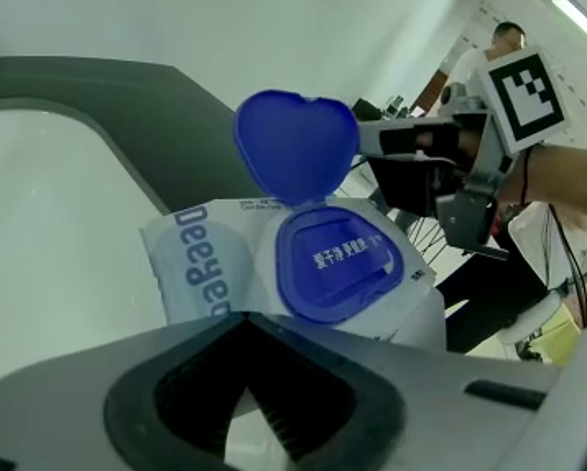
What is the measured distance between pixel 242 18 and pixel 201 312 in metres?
0.476

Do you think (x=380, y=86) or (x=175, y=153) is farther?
(x=380, y=86)

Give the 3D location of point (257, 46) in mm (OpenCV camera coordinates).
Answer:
(-60, -390, 423)

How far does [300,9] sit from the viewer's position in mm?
423

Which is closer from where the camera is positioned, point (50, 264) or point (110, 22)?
point (50, 264)

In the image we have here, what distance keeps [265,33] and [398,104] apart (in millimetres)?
2576

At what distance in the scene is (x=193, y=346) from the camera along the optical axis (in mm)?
78

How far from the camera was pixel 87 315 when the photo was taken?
90 mm

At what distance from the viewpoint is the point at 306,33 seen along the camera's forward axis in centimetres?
51.7

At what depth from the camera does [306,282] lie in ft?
0.443

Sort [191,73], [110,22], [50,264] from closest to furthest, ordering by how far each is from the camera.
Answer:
[50,264] → [110,22] → [191,73]

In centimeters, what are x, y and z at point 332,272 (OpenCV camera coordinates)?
(2.2, 2.1, 14.4)

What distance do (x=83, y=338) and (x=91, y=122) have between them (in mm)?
167

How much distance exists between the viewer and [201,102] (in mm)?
268

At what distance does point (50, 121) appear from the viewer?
0.121 m

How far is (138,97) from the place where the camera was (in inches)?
7.87

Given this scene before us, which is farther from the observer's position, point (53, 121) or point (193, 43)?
point (193, 43)

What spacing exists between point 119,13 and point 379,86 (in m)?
1.743

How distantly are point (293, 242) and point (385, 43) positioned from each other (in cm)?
138.6

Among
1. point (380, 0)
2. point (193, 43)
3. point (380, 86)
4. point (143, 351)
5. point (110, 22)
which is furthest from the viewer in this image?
point (380, 86)

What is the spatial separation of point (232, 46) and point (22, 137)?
0.403 metres

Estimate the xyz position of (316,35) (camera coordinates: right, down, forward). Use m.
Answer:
(0.088, -0.537, 0.555)

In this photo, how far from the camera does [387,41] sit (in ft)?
3.345
